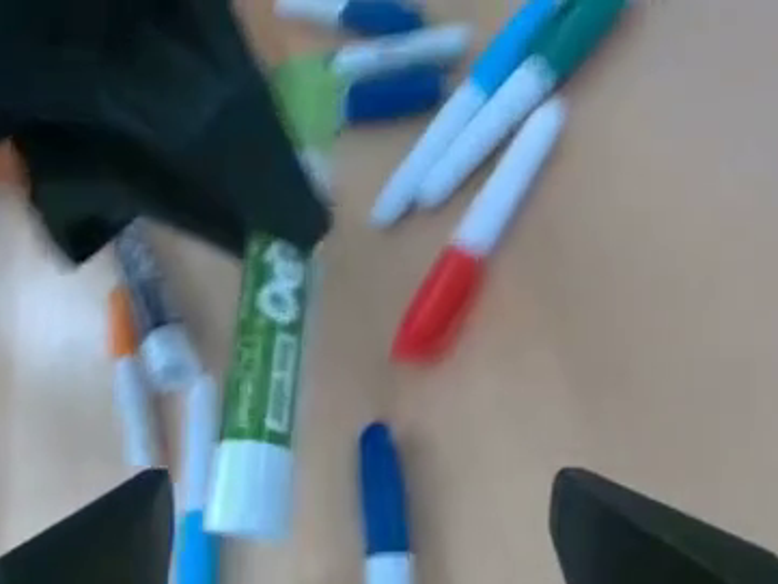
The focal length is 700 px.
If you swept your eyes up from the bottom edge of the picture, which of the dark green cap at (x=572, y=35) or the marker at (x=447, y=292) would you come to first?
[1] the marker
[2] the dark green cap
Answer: [1] the marker
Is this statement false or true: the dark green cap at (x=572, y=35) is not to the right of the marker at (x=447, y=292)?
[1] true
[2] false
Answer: [2] false
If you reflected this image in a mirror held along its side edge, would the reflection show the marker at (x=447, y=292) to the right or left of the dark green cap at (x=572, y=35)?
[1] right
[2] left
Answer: [1] right
